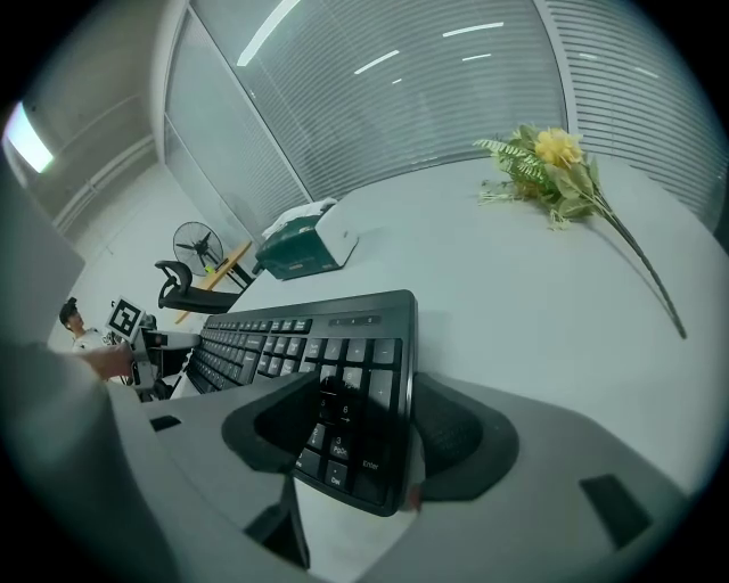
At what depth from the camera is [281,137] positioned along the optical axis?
59.2 cm

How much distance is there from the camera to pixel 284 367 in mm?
109

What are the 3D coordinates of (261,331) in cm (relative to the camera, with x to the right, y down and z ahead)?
(-8.9, 3.6, 13.2)

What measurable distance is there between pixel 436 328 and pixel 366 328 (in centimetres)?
6.0

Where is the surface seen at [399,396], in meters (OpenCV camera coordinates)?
(0.018, 0.056, 0.081)

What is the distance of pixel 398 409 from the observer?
0.077m

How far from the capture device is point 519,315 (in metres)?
0.100

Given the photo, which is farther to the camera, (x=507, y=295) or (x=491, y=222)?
(x=491, y=222)

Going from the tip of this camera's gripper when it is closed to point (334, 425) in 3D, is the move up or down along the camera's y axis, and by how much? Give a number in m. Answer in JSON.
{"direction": "down", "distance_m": 0.023}

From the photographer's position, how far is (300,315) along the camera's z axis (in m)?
0.125

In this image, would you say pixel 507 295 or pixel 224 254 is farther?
pixel 224 254

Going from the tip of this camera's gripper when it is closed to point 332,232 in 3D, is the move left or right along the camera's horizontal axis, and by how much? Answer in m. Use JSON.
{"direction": "left", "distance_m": 0.039}

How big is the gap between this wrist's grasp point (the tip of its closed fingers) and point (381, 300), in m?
0.049

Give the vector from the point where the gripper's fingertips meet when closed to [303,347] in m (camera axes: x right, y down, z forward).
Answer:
(-0.036, -0.013, 0.006)

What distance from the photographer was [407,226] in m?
0.254

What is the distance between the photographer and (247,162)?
769 millimetres

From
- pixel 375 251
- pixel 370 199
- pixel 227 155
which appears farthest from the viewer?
pixel 227 155

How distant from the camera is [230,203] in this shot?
1186mm

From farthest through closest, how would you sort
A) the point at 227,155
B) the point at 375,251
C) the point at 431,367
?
the point at 227,155, the point at 375,251, the point at 431,367

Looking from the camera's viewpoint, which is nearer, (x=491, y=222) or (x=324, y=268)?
(x=491, y=222)

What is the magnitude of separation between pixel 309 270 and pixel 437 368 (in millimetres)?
224

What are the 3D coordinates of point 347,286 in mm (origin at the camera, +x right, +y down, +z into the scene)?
(-22, -4, 212)

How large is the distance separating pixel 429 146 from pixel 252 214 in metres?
1.363

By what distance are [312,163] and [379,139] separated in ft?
1.133

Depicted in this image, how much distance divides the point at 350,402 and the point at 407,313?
0.062 meters

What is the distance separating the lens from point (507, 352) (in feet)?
0.297

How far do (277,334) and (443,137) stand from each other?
637 millimetres
